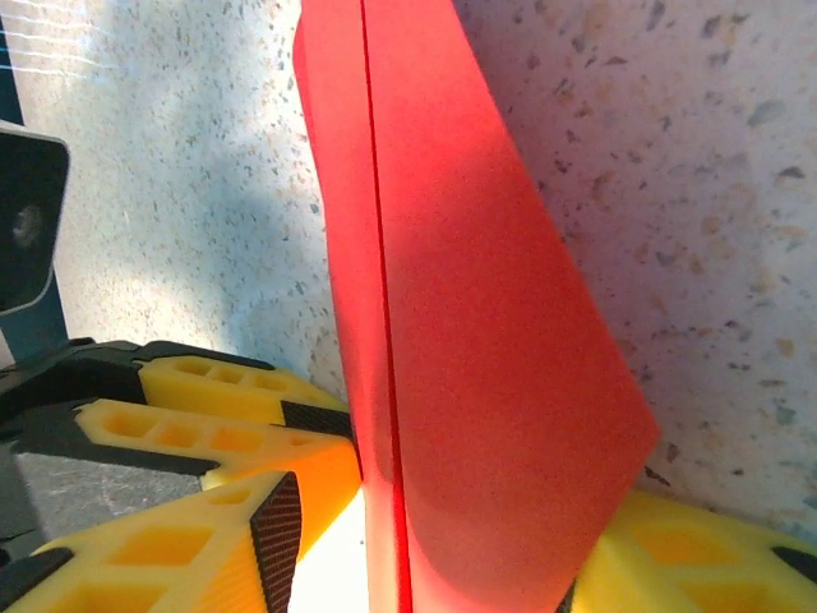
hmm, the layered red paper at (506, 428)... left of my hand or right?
Right.
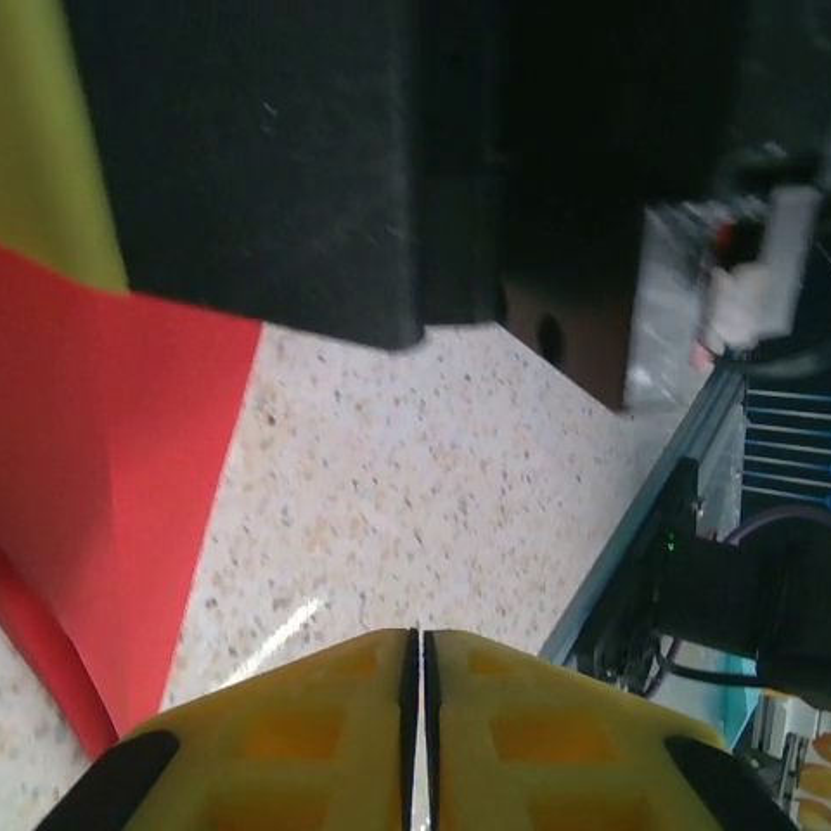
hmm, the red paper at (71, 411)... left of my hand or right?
Left.
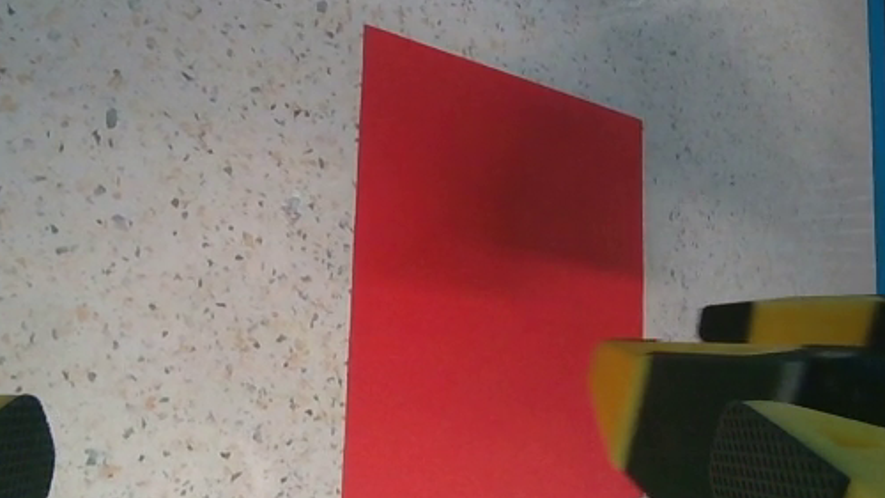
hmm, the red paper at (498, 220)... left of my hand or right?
Right.
